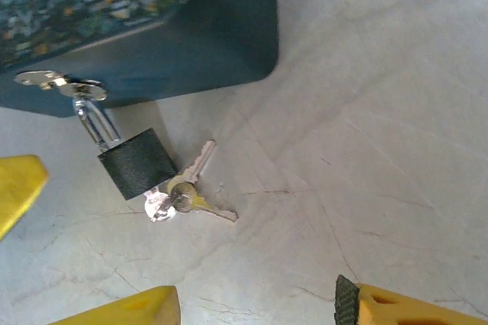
For the fingers to line up with the padlock seen at 139,164, the hand should shift 6.1 centimeters left.
The depth of the padlock seen at 139,164 is 17.6 centimeters.
